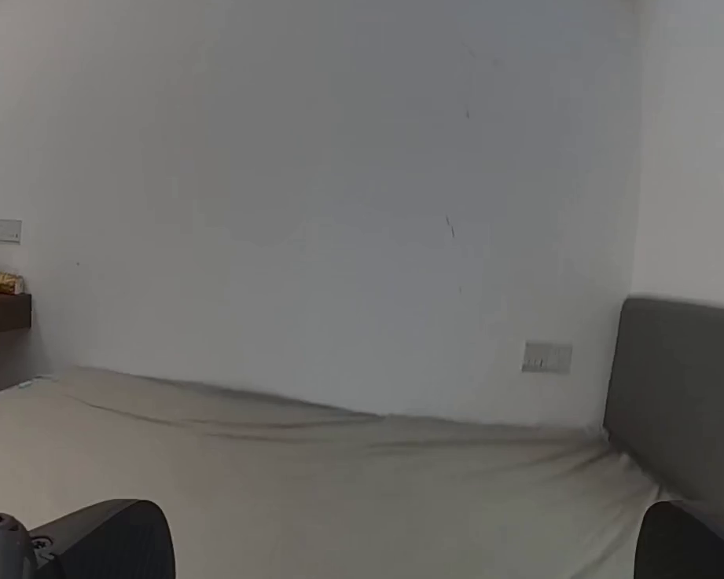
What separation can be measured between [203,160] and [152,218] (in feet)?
0.91

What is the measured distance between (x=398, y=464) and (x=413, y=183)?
0.88 m

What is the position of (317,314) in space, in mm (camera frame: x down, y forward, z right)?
(83, 1473, -147)

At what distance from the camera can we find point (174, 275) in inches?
58.81

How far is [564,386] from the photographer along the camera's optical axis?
1440 mm

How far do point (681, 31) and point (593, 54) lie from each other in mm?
363

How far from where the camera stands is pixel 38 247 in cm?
152.0

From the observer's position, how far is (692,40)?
1.01 meters

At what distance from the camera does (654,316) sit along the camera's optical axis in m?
1.16

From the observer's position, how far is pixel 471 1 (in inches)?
54.43

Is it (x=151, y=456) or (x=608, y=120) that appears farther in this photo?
(x=608, y=120)

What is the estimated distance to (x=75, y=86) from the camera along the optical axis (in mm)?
1475

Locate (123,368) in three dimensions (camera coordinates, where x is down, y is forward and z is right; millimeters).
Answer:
(291, 1524, -904)

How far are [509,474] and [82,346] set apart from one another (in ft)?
5.17

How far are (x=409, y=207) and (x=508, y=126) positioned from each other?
1.469ft

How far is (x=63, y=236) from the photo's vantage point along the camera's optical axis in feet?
4.96

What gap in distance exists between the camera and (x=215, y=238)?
1.48 meters

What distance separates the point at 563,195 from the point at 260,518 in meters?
1.34

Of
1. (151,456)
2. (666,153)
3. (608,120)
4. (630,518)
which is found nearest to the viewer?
(630,518)

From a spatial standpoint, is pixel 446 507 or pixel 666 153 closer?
pixel 446 507

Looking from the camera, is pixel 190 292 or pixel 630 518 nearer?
pixel 630 518

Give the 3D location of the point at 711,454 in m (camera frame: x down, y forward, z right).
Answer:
(0.397, 0.794, 0.826)

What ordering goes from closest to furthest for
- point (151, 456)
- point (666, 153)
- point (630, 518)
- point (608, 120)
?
point (630, 518), point (151, 456), point (666, 153), point (608, 120)
